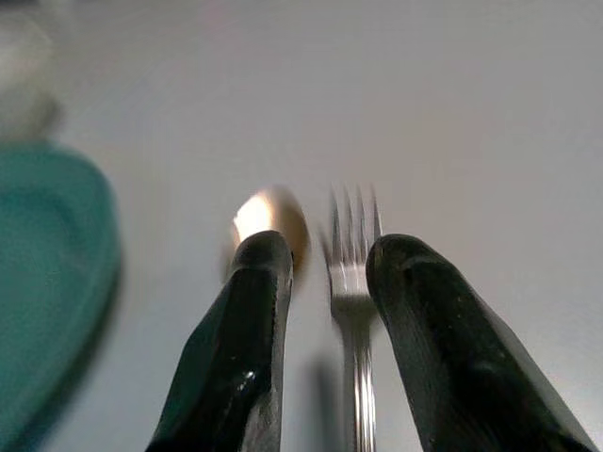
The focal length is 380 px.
Please tell me the depth of the point at [547, 308] as seen from the camera. No need to be exact. Tell me briefly.
Answer:
Roughly 14 centimetres.
What's the depth of the point at [287, 154] in this frame? No need to be exact. Tell me briefly.
Answer:
23 centimetres.
Which would the camera see as farther away: the point at [337, 373] or the point at [331, 171]? Tell me briefly.
Answer:
The point at [331, 171], I'd say.
